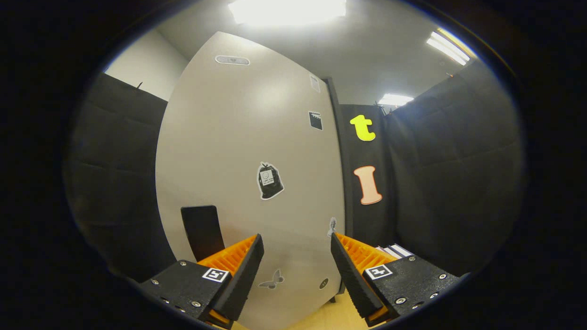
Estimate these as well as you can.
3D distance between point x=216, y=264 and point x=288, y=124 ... 21.7 cm
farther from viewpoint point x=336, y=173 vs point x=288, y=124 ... point x=336, y=173
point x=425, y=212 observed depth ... 60.3 cm
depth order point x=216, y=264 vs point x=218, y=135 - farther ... point x=218, y=135
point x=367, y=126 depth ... 95.5 cm
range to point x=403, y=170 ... 79.7 cm
